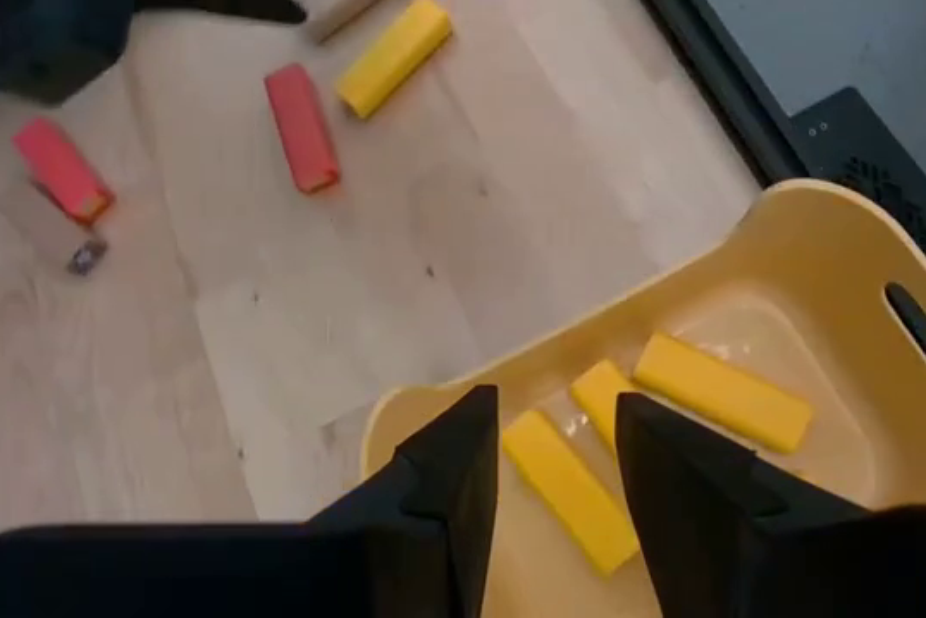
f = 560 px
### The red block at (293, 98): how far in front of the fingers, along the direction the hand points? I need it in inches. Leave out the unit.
9.5

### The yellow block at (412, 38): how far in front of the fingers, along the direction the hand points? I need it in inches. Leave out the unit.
9.9

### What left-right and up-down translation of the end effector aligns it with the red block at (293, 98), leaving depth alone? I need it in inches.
left 5.2, up 2.3

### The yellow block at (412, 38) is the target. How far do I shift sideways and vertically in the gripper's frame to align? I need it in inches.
left 2.5, up 3.5

